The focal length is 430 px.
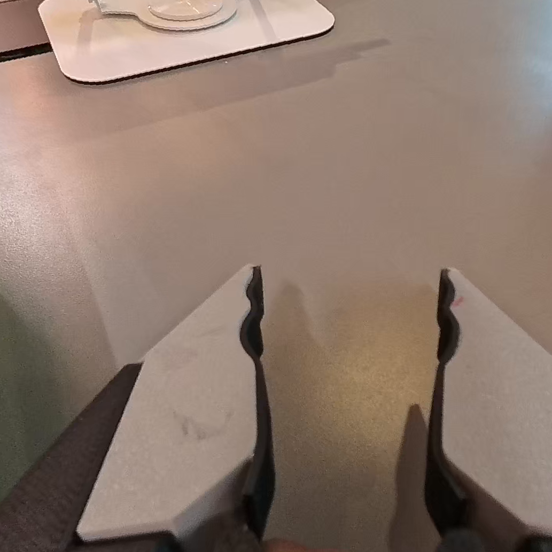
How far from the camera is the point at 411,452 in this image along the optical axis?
0.159 m

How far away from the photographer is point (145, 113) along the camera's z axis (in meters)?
0.330

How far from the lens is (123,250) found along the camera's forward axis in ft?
0.811

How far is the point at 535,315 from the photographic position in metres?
0.190

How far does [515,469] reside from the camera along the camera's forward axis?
6.1 centimetres

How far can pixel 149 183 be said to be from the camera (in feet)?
0.922

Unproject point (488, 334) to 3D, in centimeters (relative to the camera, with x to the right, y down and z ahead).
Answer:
(5.0, 1.4, 9.2)

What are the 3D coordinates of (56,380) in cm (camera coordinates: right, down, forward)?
(-9.0, 4.7, 20.2)

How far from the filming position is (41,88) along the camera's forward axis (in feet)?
1.177

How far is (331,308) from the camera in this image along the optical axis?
8.18 inches

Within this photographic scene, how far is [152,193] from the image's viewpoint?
0.900 ft
